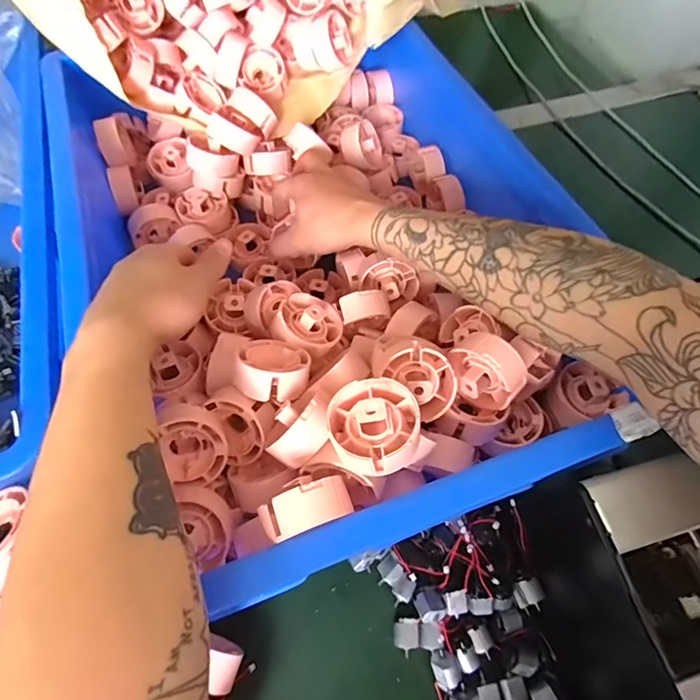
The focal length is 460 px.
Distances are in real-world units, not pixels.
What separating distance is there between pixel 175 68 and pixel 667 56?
0.906 m

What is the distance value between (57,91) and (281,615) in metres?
0.551

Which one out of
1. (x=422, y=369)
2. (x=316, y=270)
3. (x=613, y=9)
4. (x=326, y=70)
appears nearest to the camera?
(x=422, y=369)

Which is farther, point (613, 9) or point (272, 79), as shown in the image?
point (613, 9)

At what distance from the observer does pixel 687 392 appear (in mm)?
236

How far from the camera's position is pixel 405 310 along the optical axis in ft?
1.270

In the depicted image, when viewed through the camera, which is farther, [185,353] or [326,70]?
[326,70]

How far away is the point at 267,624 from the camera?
35.7 cm

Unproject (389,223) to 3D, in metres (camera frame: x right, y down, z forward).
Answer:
(0.032, -0.102, 0.368)

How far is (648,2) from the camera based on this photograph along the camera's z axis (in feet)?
2.811

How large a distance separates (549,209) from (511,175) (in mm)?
52

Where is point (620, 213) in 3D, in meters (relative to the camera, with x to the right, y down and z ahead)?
(0.364, -0.184, 0.614)

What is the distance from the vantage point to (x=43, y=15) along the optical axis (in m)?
0.423

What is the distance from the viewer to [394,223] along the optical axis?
0.366 metres

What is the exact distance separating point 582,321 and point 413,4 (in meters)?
0.407

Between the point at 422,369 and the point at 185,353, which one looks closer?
the point at 422,369

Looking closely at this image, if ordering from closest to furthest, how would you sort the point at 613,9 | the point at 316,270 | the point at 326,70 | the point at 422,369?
the point at 422,369, the point at 316,270, the point at 326,70, the point at 613,9

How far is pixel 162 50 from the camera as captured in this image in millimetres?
488

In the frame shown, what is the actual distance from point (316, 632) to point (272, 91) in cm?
54.5

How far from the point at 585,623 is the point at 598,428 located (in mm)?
155

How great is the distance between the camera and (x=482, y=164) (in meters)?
0.461

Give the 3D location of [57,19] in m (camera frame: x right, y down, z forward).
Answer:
(-0.265, -0.299, 0.414)

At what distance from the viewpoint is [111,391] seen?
23.9 cm
